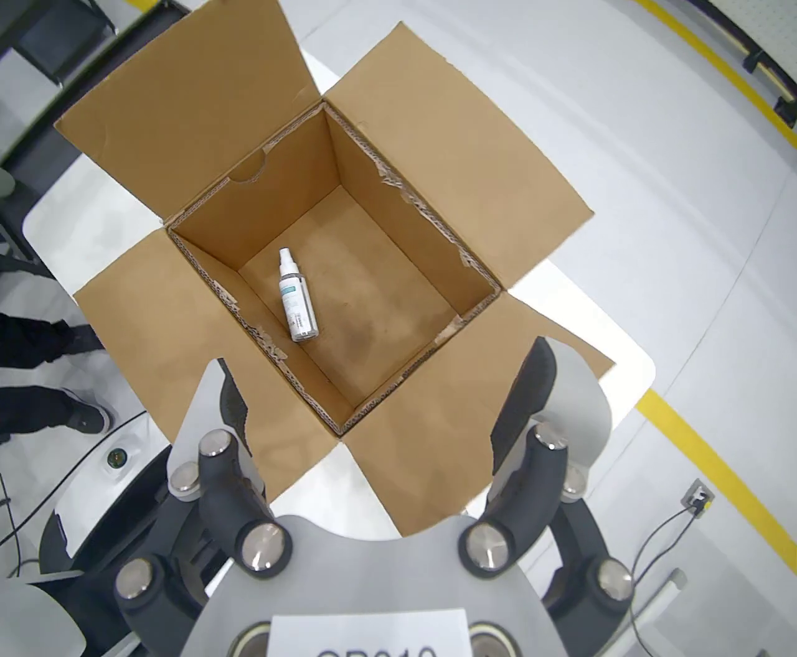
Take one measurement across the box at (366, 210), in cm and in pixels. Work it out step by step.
Real size ≈ 47.7 cm
Edges: (153, 417), (485, 97)
Size in the image = √((485 - 153)² + (417 - 97)²) = 461 px
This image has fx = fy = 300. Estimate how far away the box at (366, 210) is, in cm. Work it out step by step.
Distance from the camera = focal length × real size / size in the image = 300 × 47.7 / 461 = 31.0 cm
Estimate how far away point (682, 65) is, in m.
1.216
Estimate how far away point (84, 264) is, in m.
0.472
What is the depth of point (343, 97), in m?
0.330
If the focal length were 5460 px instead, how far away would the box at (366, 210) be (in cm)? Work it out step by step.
Distance from the camera = focal length × real size / size in the image = 5460 × 47.7 / 461 = 565.0 cm
